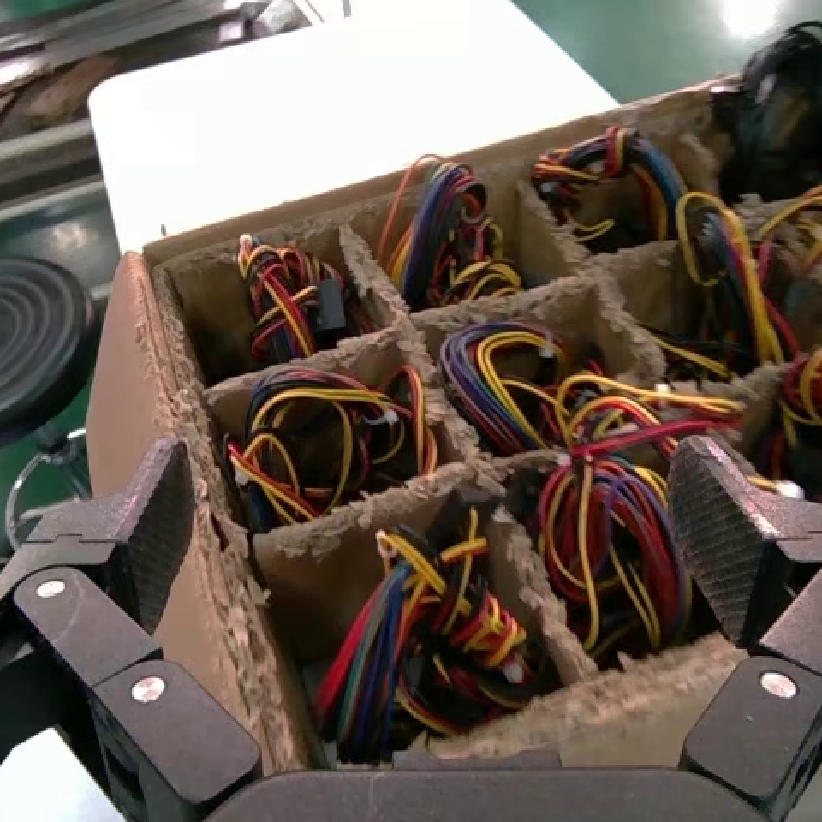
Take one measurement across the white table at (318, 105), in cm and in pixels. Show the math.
True size ≈ 58.1 cm
Edge pixels: (102, 170), (550, 37)
Size in the image = sqrt((550 - 102)^2 + (170 - 37)^2) = 467 px
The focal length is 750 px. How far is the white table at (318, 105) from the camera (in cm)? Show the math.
Depth = focal length * true size / size in the image = 750 * 58.1 / 467 = 93.3 cm
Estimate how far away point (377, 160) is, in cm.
84.2
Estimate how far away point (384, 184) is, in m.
0.356
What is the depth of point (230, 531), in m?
0.253
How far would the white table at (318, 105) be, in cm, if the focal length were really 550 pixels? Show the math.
Depth = focal length * true size / size in the image = 550 * 58.1 / 467 = 68.4 cm
